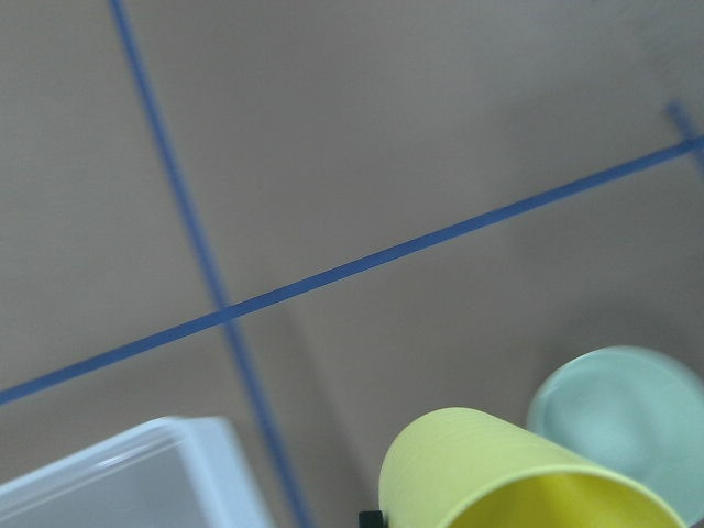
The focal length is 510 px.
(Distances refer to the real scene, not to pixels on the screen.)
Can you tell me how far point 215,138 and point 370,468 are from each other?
284mm

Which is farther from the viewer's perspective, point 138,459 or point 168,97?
point 168,97

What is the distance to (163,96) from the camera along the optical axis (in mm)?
426

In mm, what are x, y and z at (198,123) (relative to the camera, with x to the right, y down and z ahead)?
(-126, -118, 420)

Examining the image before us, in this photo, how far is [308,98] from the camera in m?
0.42

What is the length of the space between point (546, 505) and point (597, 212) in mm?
268

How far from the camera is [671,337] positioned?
1.235 feet

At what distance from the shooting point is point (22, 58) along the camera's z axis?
437 millimetres

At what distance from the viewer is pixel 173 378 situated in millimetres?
385

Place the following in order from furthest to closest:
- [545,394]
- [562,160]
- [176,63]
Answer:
[176,63], [562,160], [545,394]

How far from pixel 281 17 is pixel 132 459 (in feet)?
1.22

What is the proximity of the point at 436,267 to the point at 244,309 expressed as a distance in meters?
0.15

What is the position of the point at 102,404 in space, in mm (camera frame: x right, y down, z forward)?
(-187, 103, 384)

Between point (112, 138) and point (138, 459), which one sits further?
point (112, 138)

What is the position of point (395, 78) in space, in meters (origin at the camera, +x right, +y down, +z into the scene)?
(0.035, -0.155, 0.421)

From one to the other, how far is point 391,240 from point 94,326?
23.8cm

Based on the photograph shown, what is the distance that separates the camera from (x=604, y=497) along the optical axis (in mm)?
186

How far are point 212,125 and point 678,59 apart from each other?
383mm

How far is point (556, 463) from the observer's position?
0.568 feet

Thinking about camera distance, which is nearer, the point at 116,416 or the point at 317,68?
the point at 116,416

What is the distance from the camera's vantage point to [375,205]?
1.320 feet

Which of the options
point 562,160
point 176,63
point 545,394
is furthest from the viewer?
point 176,63

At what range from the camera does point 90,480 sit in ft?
1.23
